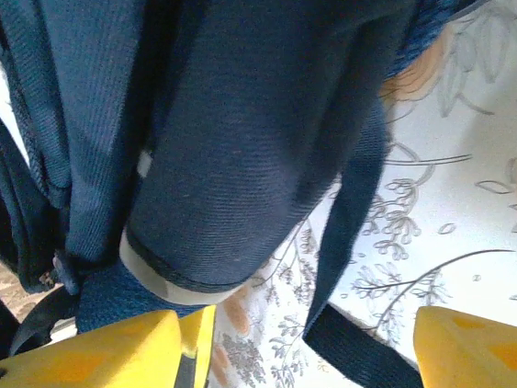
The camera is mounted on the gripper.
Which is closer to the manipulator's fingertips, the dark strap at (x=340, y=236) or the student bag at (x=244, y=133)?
The closer one is the student bag.
